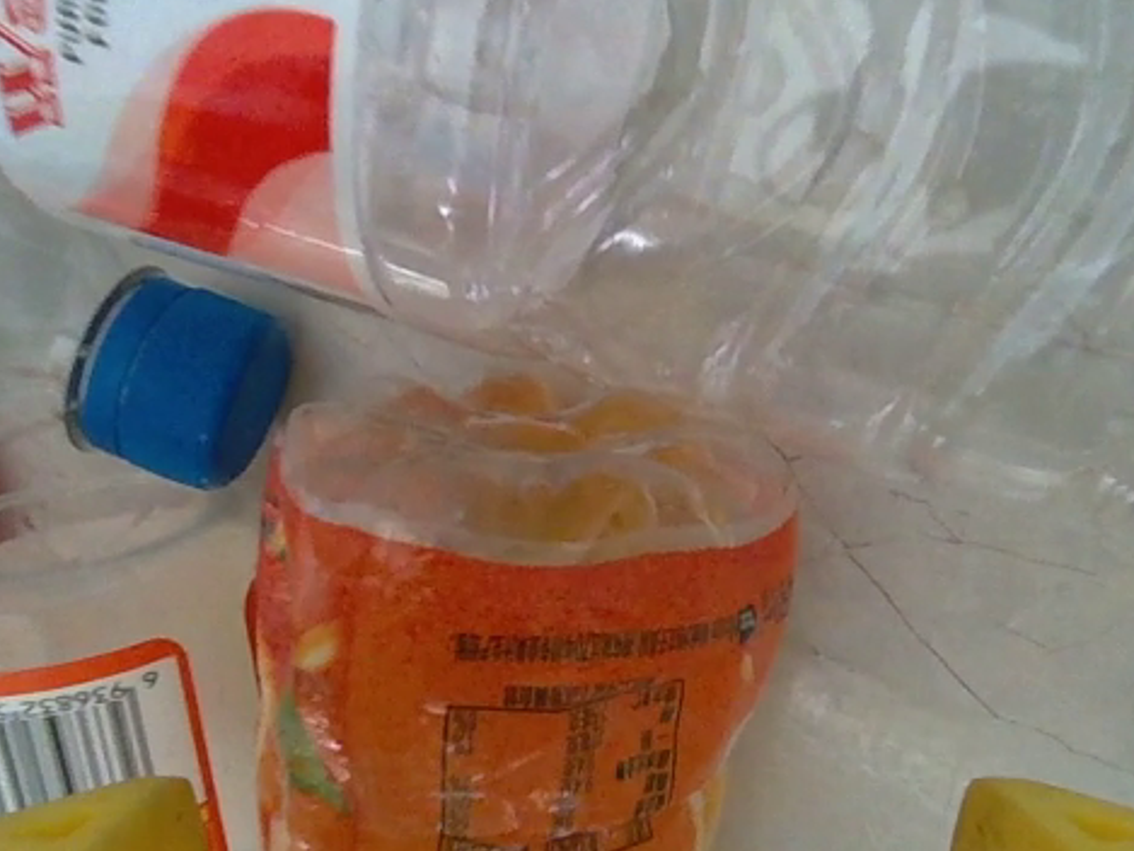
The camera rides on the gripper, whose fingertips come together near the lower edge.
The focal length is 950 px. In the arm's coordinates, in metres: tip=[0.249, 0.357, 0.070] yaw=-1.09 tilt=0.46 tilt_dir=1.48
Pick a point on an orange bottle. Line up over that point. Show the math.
Orange bottle: at (528, 736)
Spot straight below the gripper: (579, 830)
Gap right in the image ~ -0.003 m
Gap up in the image ~ 0.012 m
Image right, in the arm's axes = (cos(yaw), sin(yaw)) = (cos(-1.09), sin(-1.09)) = (0.462, -0.887)
Image up, in the arm's axes = (-sin(yaw), cos(yaw)) = (0.887, 0.462)
Move = gap right * image right + gap up * image up = -0.003 * (0.462, -0.887) + 0.012 * (0.887, 0.462) = (0.009, 0.008) m
Goal = tip + move = (0.249, 0.357) + (0.009, 0.008) = (0.258, 0.365) m
Distance to move = sqrt(0.009**2 + 0.008**2) = 0.012 m
Lined up before the move (within 0.02 m)? 0.012 < 0.02, so yes
